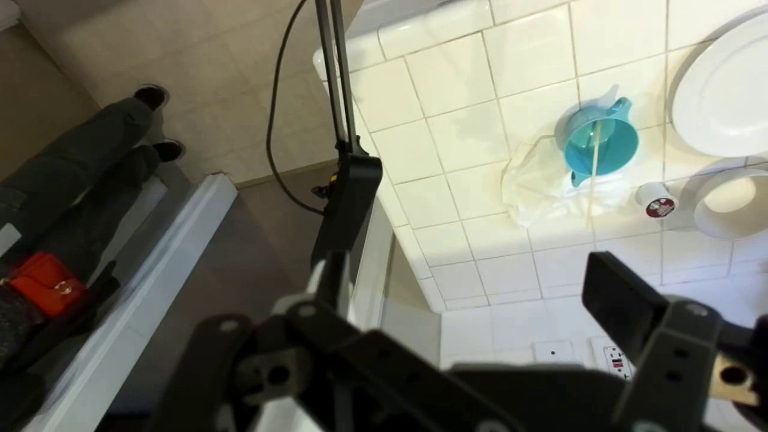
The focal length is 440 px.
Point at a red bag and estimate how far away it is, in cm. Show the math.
Pixel: (44, 281)
Opposite edges: (23, 263), (66, 305)
Span in the image = √((66 - 23)² + (305 - 263)²) = 60 px
Real span ≈ 17.0 cm
Depth = focal length × real span / span in the image = 440 × 17.0 / 60 = 124.7 cm
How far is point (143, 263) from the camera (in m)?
1.702
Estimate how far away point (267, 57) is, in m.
1.659
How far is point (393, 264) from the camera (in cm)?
121.1
